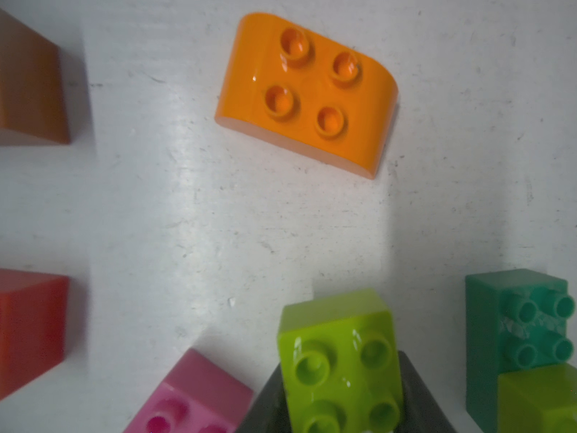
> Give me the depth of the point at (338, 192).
3.9 inches.
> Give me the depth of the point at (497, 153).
3.9 inches.
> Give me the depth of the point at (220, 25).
3.8 inches.
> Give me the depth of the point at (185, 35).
3.8 inches.
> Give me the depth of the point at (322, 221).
3.9 inches.
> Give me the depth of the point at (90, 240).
3.9 inches.
